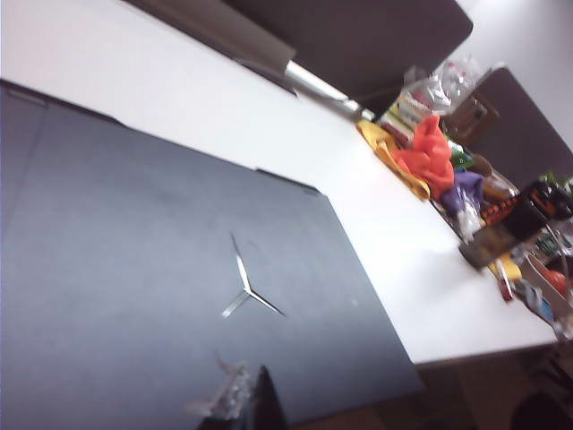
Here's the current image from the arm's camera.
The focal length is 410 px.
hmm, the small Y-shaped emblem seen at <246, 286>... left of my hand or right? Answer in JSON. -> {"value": "left"}
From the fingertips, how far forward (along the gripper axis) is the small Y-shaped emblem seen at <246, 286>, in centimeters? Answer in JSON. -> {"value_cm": 17.4}
